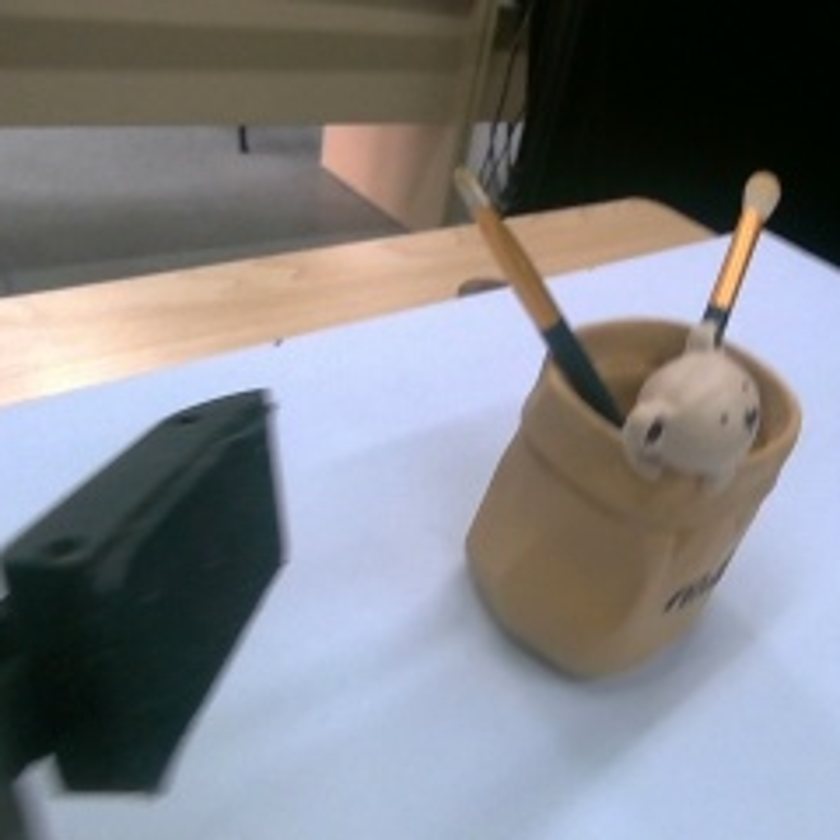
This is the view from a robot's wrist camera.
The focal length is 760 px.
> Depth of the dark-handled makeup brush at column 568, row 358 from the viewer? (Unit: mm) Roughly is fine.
Seen from the camera, the dark-handled makeup brush at column 568, row 358 lies at a depth of 192 mm.
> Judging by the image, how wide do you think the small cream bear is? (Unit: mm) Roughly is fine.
The small cream bear is approximately 31 mm in width.
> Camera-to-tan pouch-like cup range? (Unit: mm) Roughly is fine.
The tan pouch-like cup is at a depth of 189 mm.
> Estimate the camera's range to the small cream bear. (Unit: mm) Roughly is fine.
From the lens, the small cream bear is about 159 mm away.
